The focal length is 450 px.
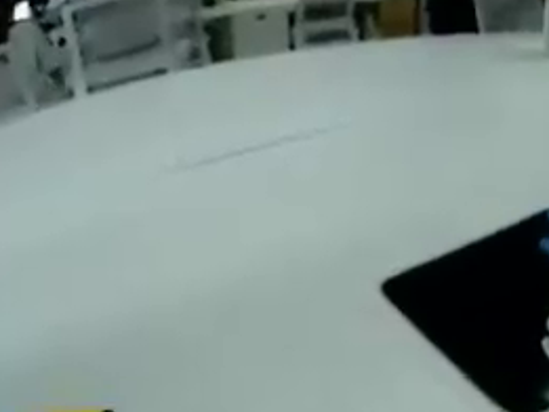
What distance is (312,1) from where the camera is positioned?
9.944ft

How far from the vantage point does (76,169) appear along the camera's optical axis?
0.640 m

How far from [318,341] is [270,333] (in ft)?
0.119

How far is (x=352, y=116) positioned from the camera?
69.6cm

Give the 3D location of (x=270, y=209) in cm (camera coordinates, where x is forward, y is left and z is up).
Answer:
(46.7, 0.4, -0.3)

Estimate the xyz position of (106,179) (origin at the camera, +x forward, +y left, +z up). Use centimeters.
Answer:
(59.0, 23.6, 3.7)

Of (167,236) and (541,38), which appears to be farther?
(541,38)

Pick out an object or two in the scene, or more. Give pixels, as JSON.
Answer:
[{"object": "mirror", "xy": [514, 316]}]

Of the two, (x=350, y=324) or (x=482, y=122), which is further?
(x=482, y=122)

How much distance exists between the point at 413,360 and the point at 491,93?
67.2 cm

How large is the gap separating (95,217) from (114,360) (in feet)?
0.780

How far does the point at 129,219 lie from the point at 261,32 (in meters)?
2.778

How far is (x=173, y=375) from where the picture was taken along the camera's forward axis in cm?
28.8

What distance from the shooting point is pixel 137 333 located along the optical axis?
328 millimetres

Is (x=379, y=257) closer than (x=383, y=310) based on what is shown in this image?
No

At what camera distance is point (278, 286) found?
358mm

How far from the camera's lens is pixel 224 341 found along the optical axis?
31.3 centimetres

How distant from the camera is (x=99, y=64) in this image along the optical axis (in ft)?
5.918
